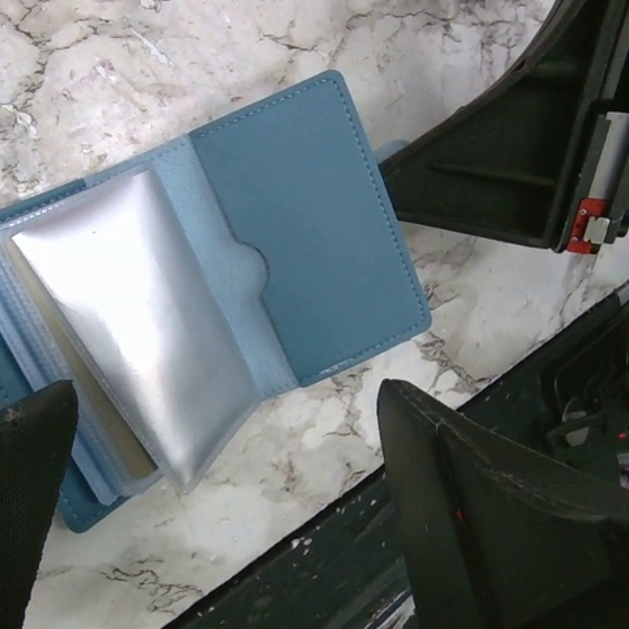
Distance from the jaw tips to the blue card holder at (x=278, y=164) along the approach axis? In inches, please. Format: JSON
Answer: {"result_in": 3.5}
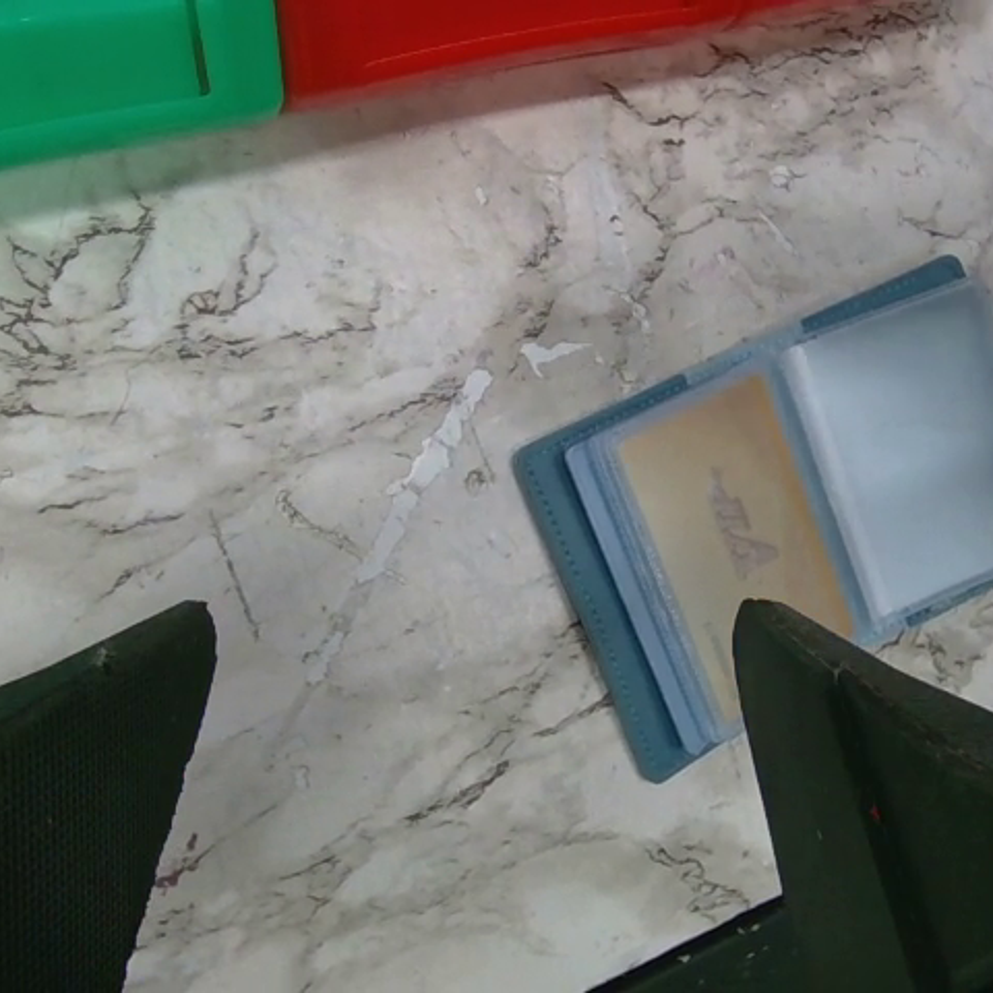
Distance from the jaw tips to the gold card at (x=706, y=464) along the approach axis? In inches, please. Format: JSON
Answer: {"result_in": 3.4}
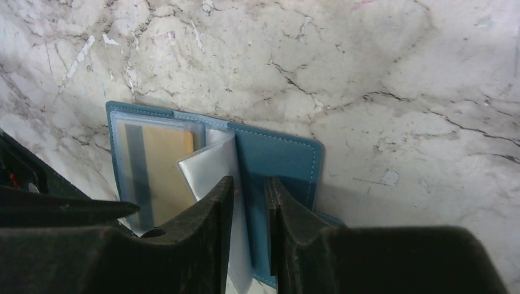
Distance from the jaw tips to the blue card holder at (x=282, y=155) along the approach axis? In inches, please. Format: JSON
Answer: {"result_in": 0.4}
